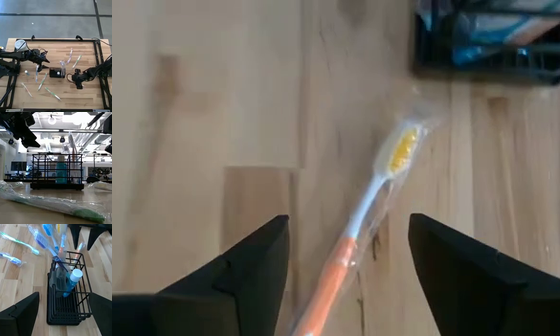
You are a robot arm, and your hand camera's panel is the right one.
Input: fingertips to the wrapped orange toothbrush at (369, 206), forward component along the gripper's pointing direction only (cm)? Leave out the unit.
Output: 4.8
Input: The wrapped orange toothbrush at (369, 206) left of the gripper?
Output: No
